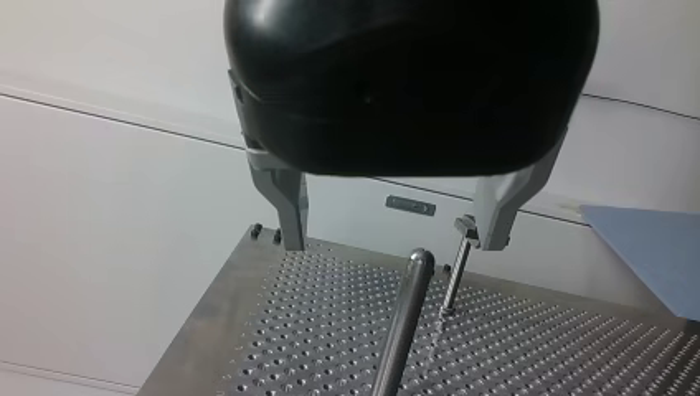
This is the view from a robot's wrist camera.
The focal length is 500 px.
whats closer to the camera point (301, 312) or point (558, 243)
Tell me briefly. Looks like point (301, 312).
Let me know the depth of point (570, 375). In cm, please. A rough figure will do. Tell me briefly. Depth: 48 cm.
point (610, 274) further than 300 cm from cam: No
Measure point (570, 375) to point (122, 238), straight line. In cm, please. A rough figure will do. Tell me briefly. Roughly 102 cm.
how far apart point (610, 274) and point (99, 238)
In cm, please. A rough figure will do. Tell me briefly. Somewhere around 122 cm.
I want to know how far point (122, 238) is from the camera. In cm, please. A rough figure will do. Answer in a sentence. It's roughly 117 cm from the lens.
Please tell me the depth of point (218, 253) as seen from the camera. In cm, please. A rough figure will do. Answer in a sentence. I'd estimate 119 cm.
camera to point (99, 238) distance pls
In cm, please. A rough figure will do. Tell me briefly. About 117 cm from the camera.
